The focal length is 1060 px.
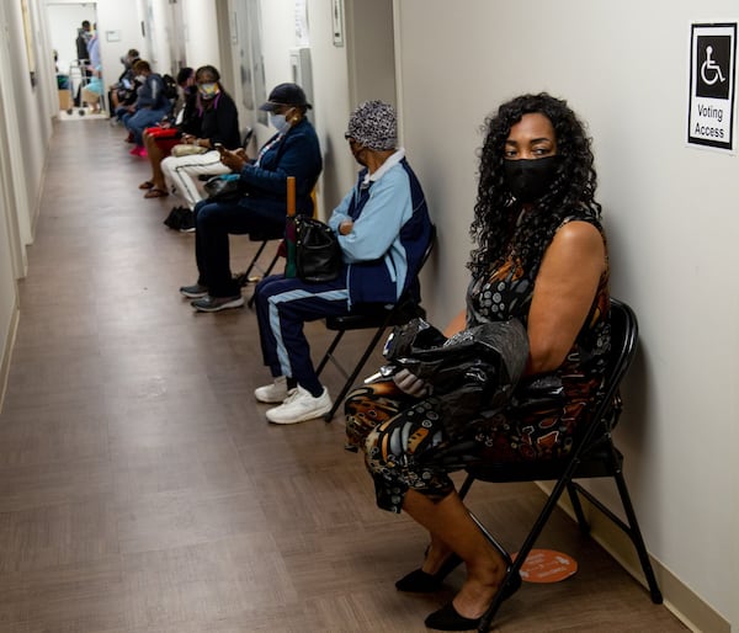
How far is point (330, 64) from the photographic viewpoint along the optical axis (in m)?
6.41

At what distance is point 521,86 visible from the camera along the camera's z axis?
3678 millimetres

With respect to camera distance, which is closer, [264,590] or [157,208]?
[264,590]

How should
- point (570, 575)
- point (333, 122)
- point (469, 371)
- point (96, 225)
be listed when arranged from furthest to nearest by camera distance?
point (96, 225) → point (333, 122) → point (570, 575) → point (469, 371)

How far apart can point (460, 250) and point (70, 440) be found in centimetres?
188

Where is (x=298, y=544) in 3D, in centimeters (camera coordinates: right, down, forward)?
(-24, 77, 357)

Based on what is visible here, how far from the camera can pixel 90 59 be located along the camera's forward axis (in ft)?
79.7

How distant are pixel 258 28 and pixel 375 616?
6848 millimetres

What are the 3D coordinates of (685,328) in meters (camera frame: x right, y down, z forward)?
(0.84, 0.03, 2.81)

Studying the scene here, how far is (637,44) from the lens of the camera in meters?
2.89

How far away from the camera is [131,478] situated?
4199 millimetres

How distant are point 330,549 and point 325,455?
85 centimetres

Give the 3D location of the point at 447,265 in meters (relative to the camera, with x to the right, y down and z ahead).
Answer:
(0.35, -0.23, 4.77)

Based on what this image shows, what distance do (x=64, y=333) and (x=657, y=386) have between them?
4153 mm

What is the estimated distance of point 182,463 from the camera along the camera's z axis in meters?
4.32

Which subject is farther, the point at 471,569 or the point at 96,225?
the point at 96,225

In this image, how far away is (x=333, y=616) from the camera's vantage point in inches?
123

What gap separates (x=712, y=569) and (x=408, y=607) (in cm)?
88

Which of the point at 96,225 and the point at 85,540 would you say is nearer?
the point at 85,540

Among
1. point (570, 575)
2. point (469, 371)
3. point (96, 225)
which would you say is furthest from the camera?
point (96, 225)

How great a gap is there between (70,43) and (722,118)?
2934cm

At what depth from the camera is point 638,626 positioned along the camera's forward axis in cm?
296

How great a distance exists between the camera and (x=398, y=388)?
3.16 metres
